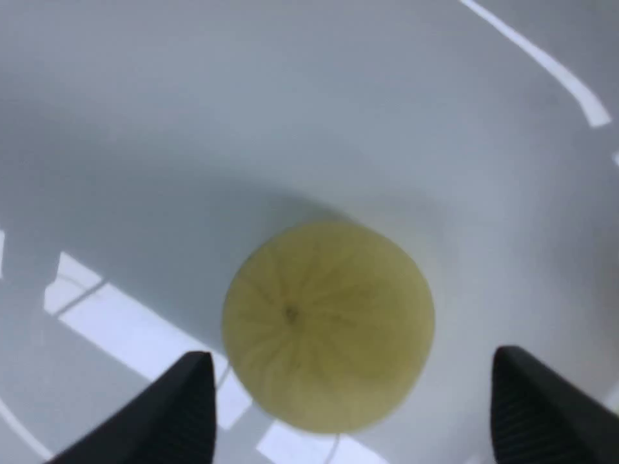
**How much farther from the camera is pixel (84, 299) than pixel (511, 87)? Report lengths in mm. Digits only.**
54

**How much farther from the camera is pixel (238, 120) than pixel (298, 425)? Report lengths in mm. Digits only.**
29

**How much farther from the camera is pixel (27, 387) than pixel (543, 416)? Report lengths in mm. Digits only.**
119

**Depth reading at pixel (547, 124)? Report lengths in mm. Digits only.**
141

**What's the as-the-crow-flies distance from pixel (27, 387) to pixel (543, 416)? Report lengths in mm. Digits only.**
182

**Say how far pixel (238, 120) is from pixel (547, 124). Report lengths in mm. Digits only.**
83

